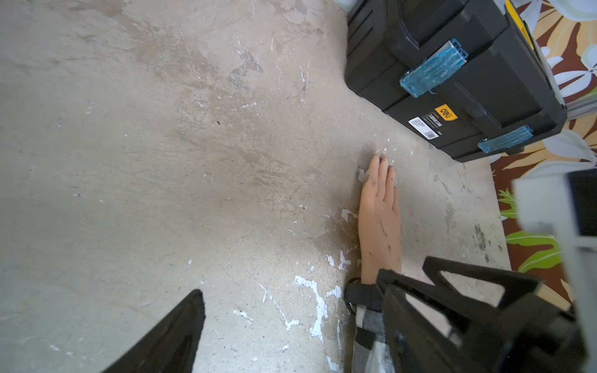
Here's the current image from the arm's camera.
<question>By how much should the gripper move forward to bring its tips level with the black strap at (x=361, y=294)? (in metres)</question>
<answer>0.094 metres</answer>
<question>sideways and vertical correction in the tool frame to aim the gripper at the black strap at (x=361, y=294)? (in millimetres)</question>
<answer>74 millimetres right, then 121 millimetres down</answer>
